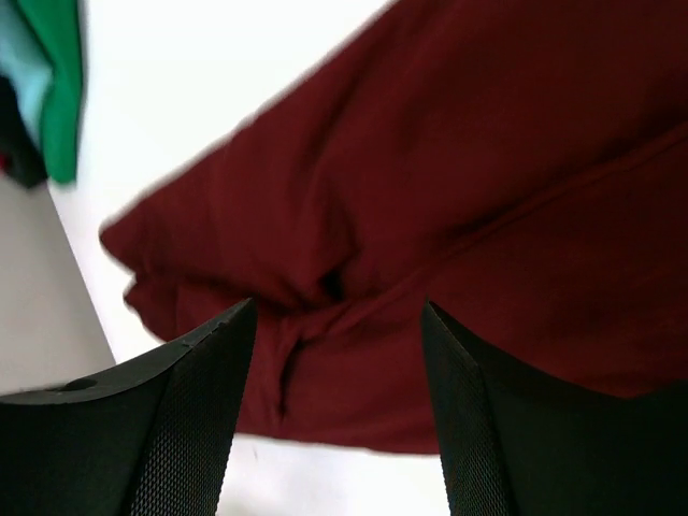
(1) How far does the surface at 43,385 sit from the surface at 100,63? A rough figure will do.
Solution: 47 cm
(2) how far away is the surface at 300,472 from the camera in this shot
A rough figure will do.
Solution: 36 cm
(3) Tell me the distance between the camera and the surface at 298,405. A rough figure will do.
Solution: 28 cm
(4) At what distance from the camera does the surface at 43,385 appear? A rough figure will do.
Solution: 58 cm
